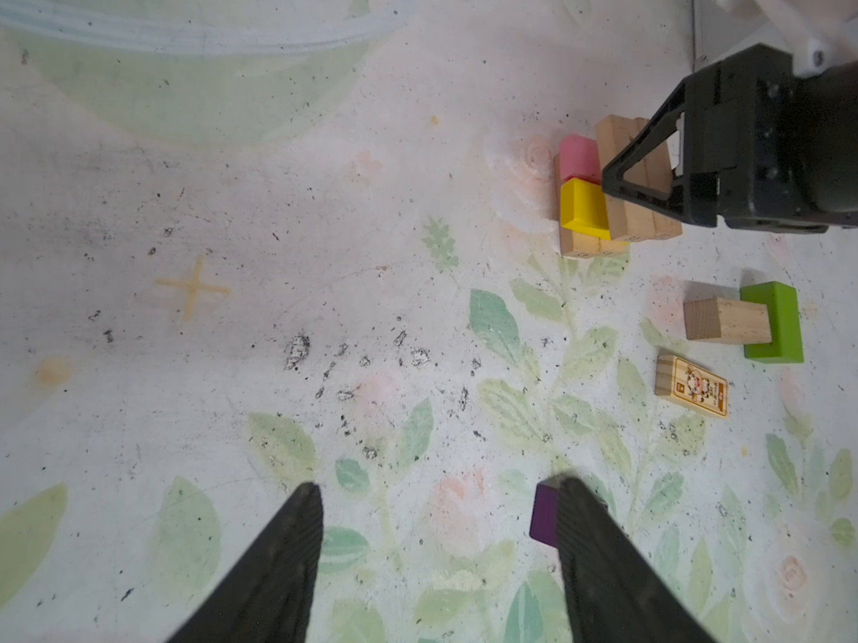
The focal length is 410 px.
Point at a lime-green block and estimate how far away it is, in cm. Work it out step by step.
Position in the image: (773, 293)
Edges: (768, 282), (774, 363)
Size in pixels = √((774 - 768)² + (363 - 282)²) = 81 px
Real size ≈ 6.4 cm
Distance from the camera = focal length · real size / size in pixels = 410 · 6.4 / 81 = 32.4 cm
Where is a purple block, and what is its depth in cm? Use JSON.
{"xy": [544, 492], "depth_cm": 25.8}
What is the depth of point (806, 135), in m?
0.168
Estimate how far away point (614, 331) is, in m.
0.311
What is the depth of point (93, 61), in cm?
21.5
